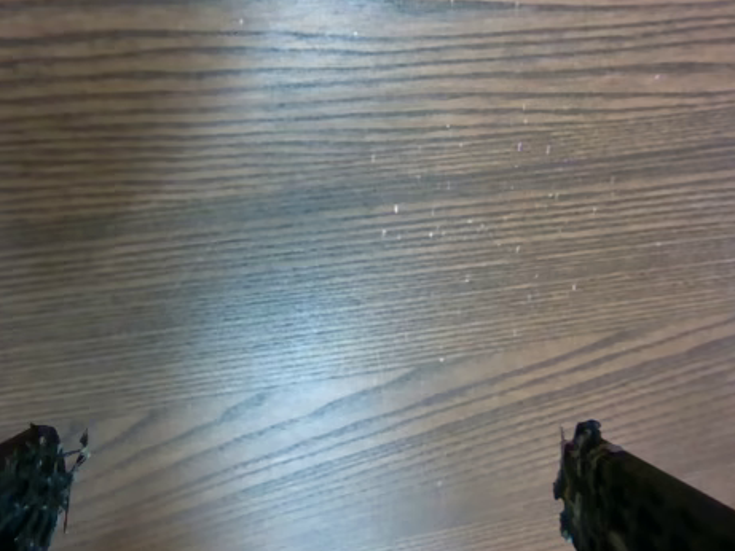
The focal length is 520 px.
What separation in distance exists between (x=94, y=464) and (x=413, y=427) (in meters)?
0.151

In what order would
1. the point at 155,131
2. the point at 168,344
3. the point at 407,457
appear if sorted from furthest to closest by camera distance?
the point at 407,457 > the point at 168,344 > the point at 155,131

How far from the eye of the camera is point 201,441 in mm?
232

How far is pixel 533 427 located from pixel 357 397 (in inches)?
4.07

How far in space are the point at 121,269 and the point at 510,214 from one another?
0.513 ft

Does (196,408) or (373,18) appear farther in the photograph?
(196,408)

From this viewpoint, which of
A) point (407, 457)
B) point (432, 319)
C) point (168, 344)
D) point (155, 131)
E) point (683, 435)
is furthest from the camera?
point (683, 435)

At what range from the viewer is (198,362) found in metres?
0.213

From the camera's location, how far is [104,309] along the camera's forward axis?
19.2 centimetres

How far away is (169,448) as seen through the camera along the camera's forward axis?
22.8cm

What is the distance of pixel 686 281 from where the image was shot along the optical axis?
26.4 cm

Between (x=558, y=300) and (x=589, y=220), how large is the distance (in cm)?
3.9

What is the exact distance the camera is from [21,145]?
0.159 m

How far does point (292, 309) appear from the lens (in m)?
0.213

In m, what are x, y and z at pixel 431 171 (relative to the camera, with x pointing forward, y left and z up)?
(0.202, -0.024, 0.040)

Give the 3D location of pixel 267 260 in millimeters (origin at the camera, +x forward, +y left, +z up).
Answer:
(200, 40, 6)

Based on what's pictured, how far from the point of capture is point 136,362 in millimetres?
205

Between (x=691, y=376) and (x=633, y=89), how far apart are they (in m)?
0.171

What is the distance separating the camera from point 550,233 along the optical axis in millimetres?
230

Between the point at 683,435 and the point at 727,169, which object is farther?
the point at 683,435

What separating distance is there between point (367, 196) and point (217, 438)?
5.13 inches

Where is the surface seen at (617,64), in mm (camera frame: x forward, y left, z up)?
(203, -94, 80)
